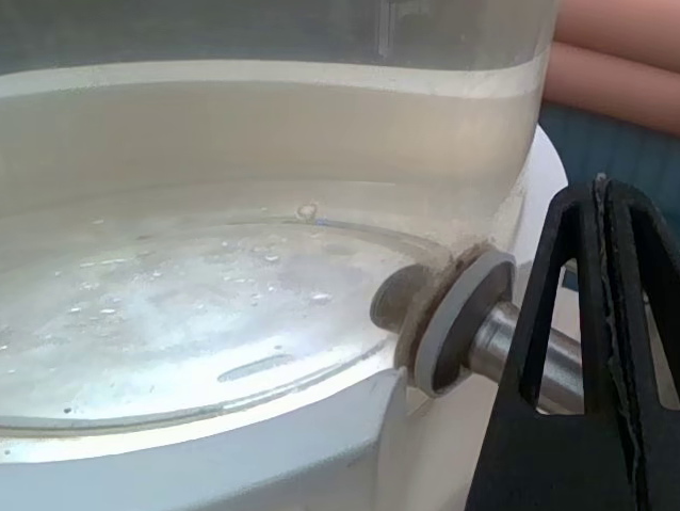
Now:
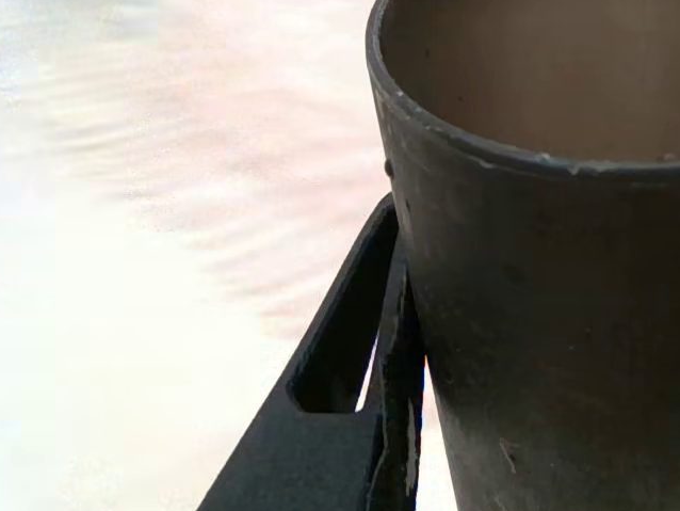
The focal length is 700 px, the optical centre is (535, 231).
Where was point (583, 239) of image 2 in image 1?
moved
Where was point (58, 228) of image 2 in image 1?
out of view
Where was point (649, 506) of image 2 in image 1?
moved
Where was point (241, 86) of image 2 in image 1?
out of view
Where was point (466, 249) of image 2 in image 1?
on the gripper
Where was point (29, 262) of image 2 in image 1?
out of view
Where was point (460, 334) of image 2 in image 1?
on the gripper
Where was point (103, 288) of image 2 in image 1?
out of view
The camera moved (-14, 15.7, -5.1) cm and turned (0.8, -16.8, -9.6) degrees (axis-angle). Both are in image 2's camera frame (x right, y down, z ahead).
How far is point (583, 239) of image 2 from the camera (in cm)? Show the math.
Same point in image 1: it moved, so can't triangulate
Depth ≈ 6.9 cm
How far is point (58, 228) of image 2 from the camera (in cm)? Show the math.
Same point in image 1: out of view, so can't triangulate
Depth ≈ 37.2 cm
